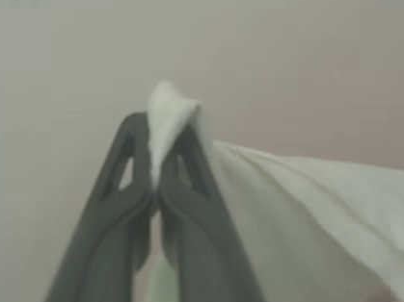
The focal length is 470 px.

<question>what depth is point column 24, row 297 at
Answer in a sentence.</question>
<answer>Measured from the camera, point column 24, row 297 is 37.1 cm away.</answer>
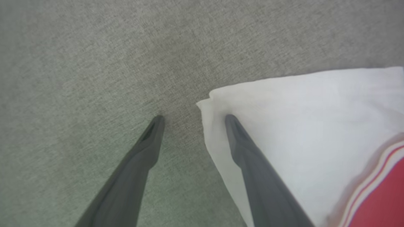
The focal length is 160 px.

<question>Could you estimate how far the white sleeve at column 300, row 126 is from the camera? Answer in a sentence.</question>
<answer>The white sleeve at column 300, row 126 appears at a camera distance of 10.5 cm.</answer>
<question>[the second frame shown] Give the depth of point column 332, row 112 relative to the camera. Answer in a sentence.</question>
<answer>The depth at point column 332, row 112 is 10.5 cm.</answer>
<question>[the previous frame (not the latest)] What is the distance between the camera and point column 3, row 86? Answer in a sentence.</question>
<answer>Point column 3, row 86 lies at roughly 29.9 cm from the camera.</answer>
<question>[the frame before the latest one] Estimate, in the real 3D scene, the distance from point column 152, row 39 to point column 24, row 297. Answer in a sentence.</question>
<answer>The actual distance between point column 152, row 39 and point column 24, row 297 is close to 22.3 cm.</answer>
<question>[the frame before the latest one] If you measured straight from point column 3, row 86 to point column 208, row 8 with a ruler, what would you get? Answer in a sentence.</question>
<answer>The segment joining point column 3, row 86 and point column 208, row 8 has a length of 14.6 cm.</answer>
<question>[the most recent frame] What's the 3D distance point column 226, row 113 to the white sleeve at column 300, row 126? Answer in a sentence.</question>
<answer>The distance of point column 226, row 113 from the white sleeve at column 300, row 126 is about 5.2 cm.</answer>
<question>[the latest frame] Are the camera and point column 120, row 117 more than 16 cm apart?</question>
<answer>No.</answer>
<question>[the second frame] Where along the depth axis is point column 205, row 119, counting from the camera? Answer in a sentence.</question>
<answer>The camera is separated from point column 205, row 119 by 10.5 cm.</answer>
